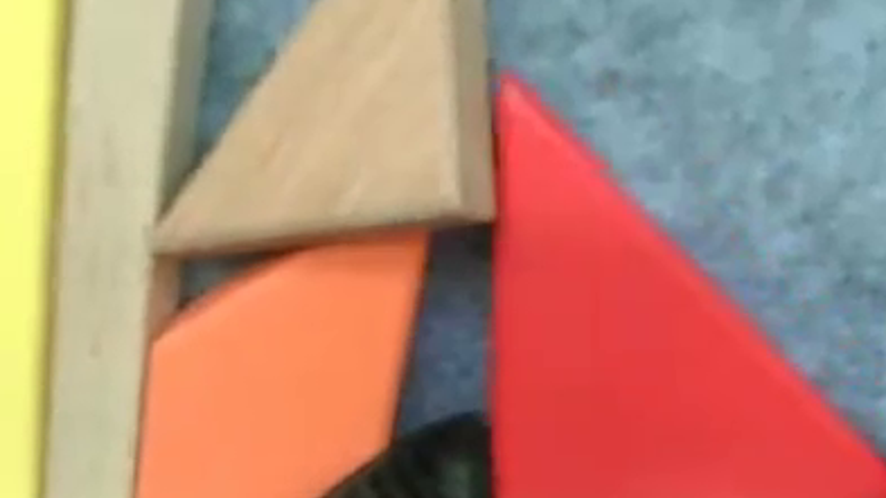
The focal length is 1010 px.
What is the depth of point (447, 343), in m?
0.11
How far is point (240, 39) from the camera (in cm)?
9.9
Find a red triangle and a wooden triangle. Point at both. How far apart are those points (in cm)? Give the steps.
Red triangle: at (654, 467), depth ≈ 10.3 cm
Wooden triangle: at (361, 129), depth ≈ 8.8 cm
Difference in the image plane ≈ 4.2 cm
Depth difference = 10.3 − 8.8 = 1.5 cm
Distance = √(difference in the image plane² + depth difference²) = √(4.2² + 1.5²) = 4.5 cm
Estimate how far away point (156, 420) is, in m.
0.10
